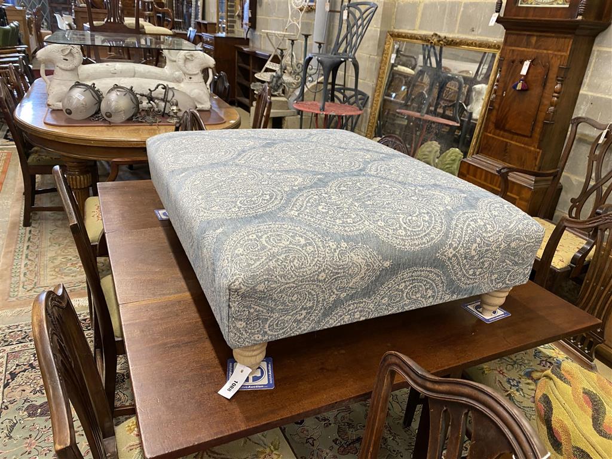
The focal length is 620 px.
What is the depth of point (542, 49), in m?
2.932
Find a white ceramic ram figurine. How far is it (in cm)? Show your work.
Location: (125, 73)
Edge pixels: (41, 71), (211, 77)
Span in pixels = √((211 − 41)² + (77 − 71)²) = 170 px
Real span ≈ 94.2 cm
Depth = focal length × real span / span in pixels = 620 × 94.2 / 170 = 343.6 cm
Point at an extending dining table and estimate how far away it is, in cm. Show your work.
Location: (95, 137)
Edge pixels: (27, 138), (238, 126)
Span in pixels = √((238 − 27)² + (138 − 126)²) = 211 px
Real span ≈ 105.5 cm
Depth = focal length × real span / span in pixels = 620 × 105.5 / 211 = 310.0 cm
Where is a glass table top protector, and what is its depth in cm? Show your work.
Location: (119, 40)
Edge pixels: (45, 39), (196, 47)
Span in pixels = √((196 − 45)² + (47 − 39)²) = 151 px
Real span ≈ 93.5 cm
Depth = focal length × real span / span in pixels = 620 × 93.5 / 151 = 383.9 cm
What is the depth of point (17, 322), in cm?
278.3
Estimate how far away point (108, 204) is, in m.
2.232
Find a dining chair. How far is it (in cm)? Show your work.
Location: (95, 294)
Edge pixels: (57, 166), (125, 410)
Span in pixels = √((125 − 57)² + (410 − 166)²) = 253 px
Real span ≈ 85.3 cm
Depth = focal length × real span / span in pixels = 620 × 85.3 / 253 = 209.0 cm
